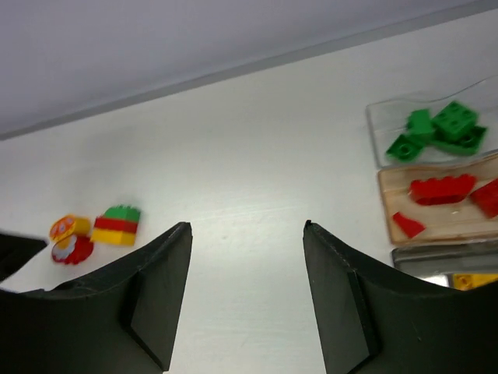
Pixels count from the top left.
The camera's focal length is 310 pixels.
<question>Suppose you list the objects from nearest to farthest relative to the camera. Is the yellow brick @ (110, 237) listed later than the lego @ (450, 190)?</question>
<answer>yes</answer>
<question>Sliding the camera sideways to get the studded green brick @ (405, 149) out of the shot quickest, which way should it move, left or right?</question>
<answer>left</answer>
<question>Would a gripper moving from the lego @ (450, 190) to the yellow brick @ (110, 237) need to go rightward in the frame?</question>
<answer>no</answer>
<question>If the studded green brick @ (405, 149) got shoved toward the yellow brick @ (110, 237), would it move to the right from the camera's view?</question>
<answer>no</answer>
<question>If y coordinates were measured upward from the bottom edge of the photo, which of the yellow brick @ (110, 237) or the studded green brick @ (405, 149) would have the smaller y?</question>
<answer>the yellow brick</answer>
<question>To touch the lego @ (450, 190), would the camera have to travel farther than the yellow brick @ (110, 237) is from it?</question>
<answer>no</answer>
